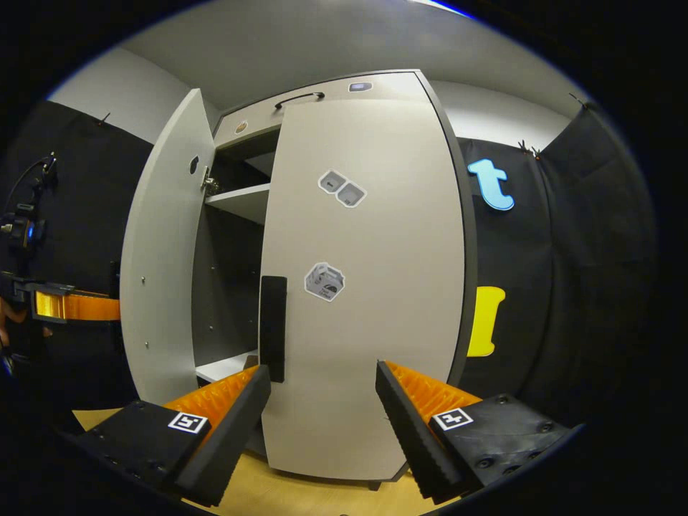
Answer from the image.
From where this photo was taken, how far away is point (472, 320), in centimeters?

22.8 cm

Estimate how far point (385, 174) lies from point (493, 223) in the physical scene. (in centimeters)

73.6 cm

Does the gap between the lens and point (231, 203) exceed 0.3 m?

yes

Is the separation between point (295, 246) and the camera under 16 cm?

no

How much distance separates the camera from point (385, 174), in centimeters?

26.0 cm

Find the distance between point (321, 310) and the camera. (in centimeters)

24.8 cm

